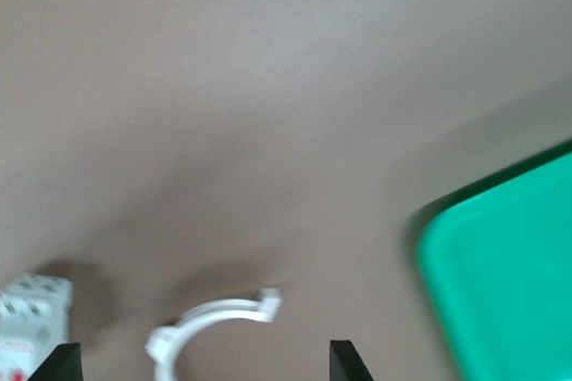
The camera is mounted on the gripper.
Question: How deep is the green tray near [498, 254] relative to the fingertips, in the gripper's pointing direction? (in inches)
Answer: 7 inches

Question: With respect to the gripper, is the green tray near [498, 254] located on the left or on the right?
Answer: Right

